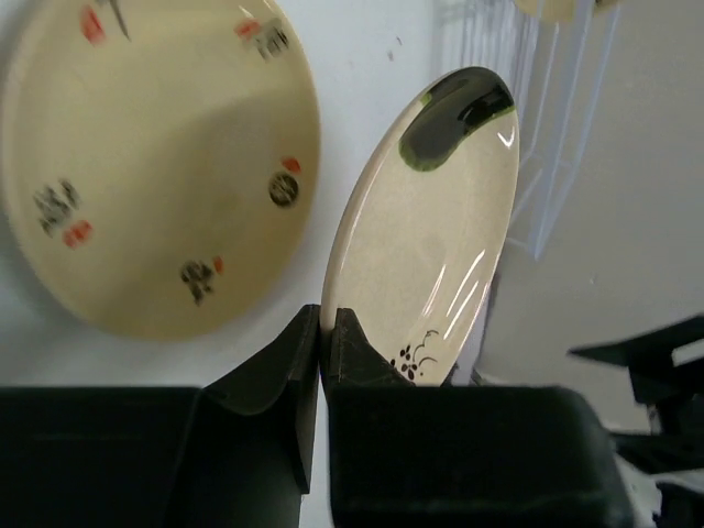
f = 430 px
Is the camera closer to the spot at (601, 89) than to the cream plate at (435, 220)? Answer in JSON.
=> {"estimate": false}
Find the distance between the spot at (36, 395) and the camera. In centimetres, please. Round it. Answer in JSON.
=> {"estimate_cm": 3}
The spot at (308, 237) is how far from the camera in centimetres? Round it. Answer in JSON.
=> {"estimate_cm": 28}
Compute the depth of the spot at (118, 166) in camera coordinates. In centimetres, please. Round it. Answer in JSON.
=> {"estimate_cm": 16}
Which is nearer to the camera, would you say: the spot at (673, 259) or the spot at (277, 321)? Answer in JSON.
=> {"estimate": "spot at (277, 321)"}
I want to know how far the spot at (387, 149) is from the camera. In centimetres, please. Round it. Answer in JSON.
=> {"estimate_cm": 14}
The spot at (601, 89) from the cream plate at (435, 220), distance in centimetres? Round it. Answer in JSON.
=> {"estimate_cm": 62}
